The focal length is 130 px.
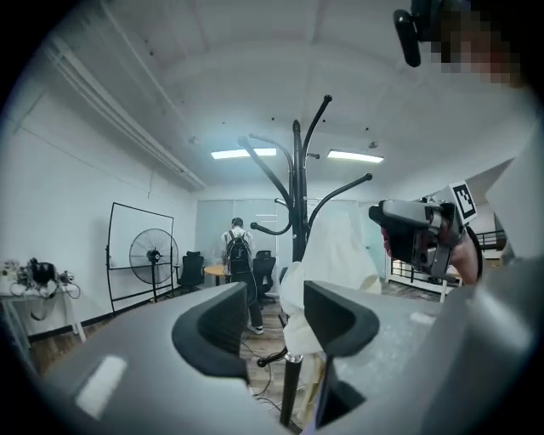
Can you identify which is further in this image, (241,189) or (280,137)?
(241,189)

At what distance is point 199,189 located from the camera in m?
3.113

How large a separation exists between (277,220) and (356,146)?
2685 millimetres

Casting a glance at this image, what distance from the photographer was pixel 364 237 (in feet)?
9.227

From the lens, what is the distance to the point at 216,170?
3.203m

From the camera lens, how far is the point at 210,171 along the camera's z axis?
10.522ft

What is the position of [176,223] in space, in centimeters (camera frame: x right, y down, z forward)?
(-219.5, 10.7, 252.6)

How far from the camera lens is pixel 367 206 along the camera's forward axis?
292.3 centimetres

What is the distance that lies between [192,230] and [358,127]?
4597 millimetres

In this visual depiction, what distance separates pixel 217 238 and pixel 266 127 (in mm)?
2764

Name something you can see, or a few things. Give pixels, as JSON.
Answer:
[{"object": "hanging cloth", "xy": [340, 246]}]

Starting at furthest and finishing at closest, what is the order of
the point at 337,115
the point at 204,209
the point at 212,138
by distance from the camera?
the point at 204,209, the point at 212,138, the point at 337,115

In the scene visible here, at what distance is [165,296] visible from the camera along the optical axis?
1919mm

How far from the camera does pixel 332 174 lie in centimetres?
310.8

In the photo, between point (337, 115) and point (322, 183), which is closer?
point (337, 115)

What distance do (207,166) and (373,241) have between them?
190.76 inches

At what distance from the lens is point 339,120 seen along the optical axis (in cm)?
202.1

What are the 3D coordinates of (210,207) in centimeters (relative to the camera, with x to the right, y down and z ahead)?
(-159.7, -29.5, 309.5)
